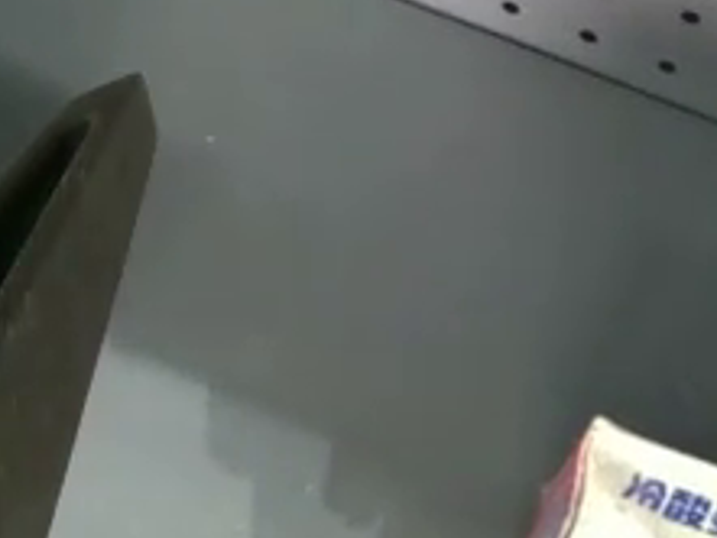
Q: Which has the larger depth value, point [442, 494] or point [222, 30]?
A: Point [222, 30].
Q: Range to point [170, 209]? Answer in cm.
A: Approx. 32.2 cm.
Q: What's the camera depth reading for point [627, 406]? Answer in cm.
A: Approx. 29.2 cm.
